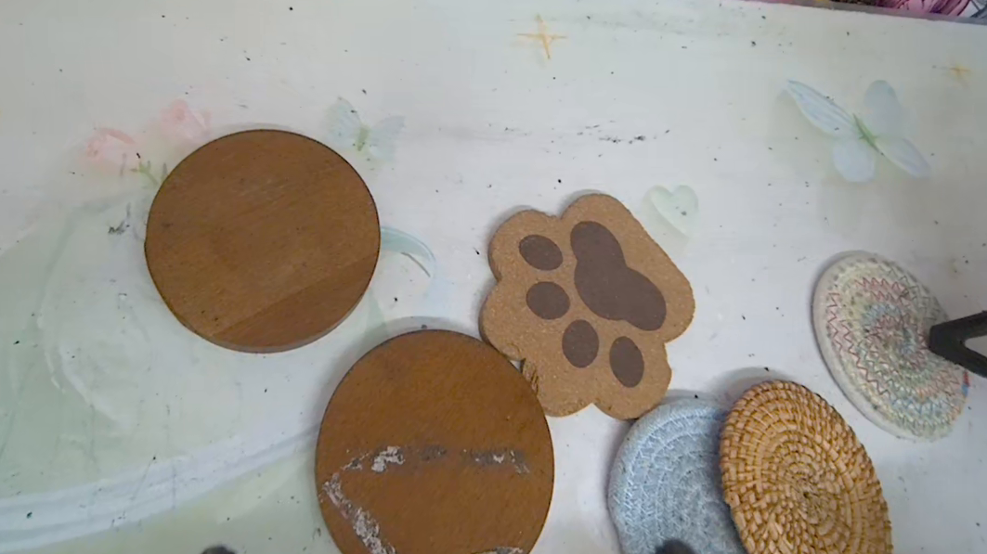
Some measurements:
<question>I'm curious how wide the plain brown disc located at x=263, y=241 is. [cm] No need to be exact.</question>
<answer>Best guess: 11 centimeters.</answer>
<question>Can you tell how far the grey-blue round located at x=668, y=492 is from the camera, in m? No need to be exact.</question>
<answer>Maybe 0.31 meters.</answer>
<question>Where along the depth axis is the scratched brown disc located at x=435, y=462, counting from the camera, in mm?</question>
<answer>Maybe 280 millimeters.</answer>
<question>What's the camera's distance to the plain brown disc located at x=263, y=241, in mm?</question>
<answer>303 millimeters, roughly.</answer>
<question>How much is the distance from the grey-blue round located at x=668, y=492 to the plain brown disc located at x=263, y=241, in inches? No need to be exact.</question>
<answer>Best guess: 9 inches.</answer>
